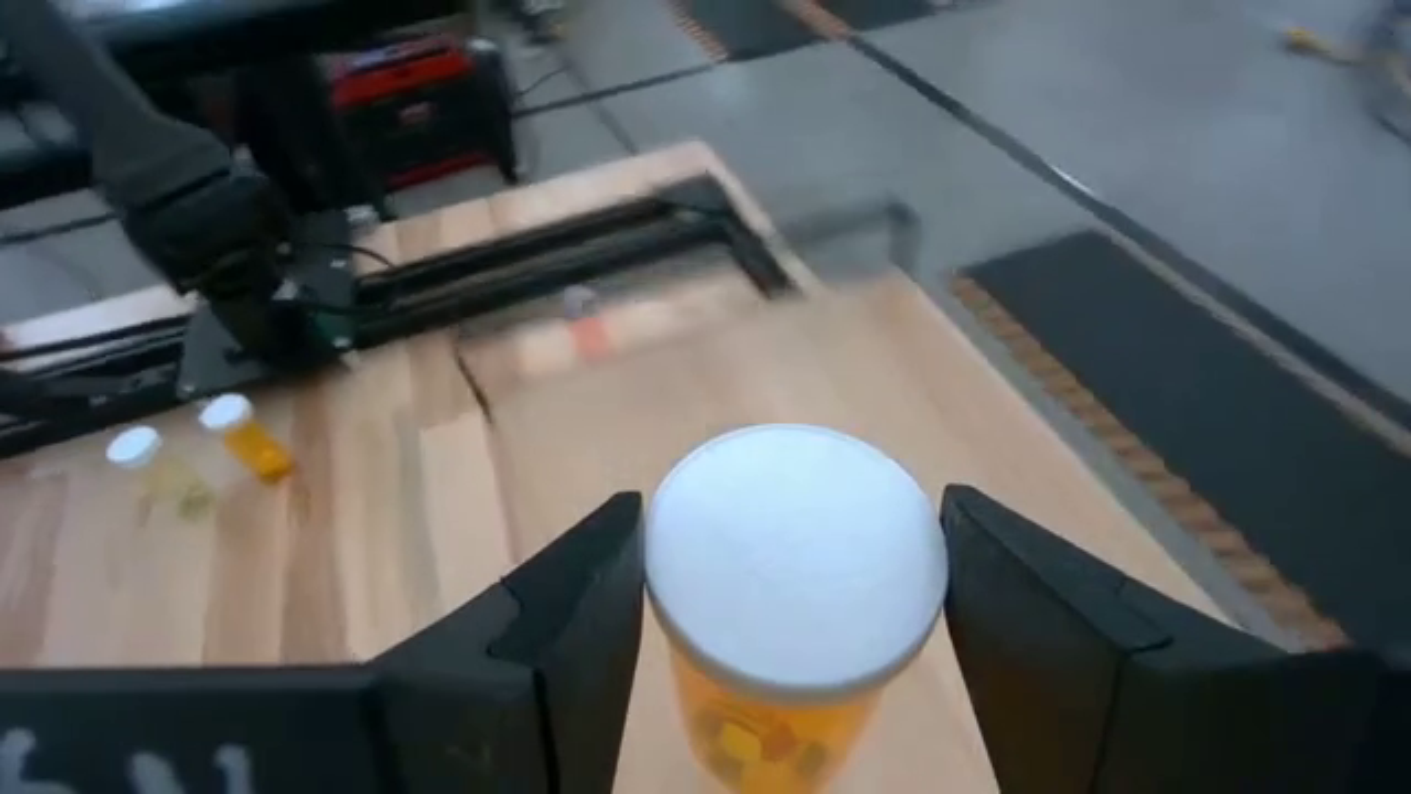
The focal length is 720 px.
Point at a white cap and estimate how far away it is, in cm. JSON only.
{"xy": [796, 541], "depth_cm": 10.3}
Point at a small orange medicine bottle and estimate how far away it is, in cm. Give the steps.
Position in the image: (228, 417)
Opposite edges: (214, 401), (286, 473)
Span in pixels = sqrt((286 - 214)^2 + (473 - 401)^2) = 102 px
Actual span: about 6.5 cm
Distance from the camera = focal length * actual span / span in pixels = 720 * 6.5 / 102 = 45.9 cm
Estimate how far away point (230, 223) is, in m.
0.457
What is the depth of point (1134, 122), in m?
2.393
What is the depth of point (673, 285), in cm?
57.9
